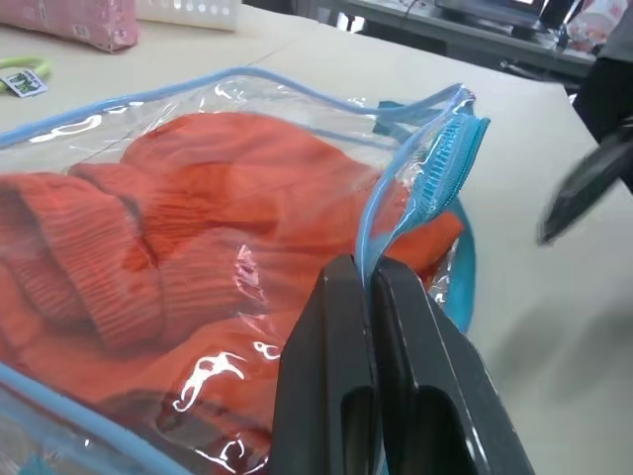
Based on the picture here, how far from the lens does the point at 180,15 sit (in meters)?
0.512

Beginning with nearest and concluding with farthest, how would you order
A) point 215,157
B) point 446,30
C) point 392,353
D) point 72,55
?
point 392,353 < point 215,157 < point 72,55 < point 446,30

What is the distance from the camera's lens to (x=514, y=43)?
0.927 metres

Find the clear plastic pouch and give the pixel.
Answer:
[228,375]

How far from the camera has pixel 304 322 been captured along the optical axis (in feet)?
0.229

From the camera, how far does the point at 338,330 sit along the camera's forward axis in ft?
0.209

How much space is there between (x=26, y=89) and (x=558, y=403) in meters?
0.398

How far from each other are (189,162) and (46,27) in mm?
345

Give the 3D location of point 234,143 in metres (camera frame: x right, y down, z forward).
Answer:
(-0.045, -0.053, 0.215)

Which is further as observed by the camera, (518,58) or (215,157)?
(518,58)

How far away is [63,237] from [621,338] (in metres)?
0.273

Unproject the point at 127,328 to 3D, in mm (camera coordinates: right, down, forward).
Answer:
(-59, 28, 121)

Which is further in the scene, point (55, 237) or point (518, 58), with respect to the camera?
point (518, 58)

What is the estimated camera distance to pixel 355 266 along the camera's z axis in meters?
0.080

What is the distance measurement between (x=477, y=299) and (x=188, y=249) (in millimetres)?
152

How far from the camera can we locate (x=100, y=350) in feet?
0.378

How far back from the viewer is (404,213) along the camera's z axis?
10.2 cm

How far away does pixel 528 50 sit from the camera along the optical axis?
0.929 m
